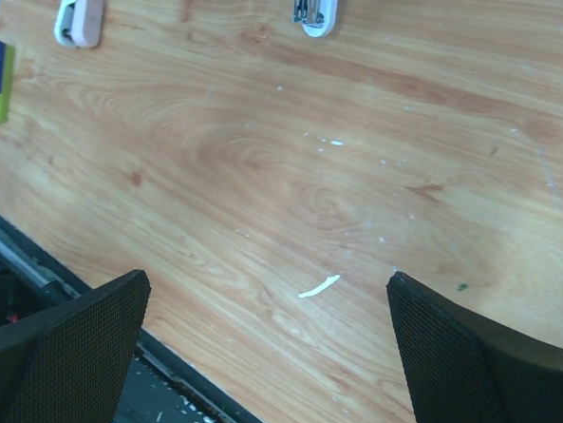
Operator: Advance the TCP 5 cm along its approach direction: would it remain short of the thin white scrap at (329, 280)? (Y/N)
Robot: Y
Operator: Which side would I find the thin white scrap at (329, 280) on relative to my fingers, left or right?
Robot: right
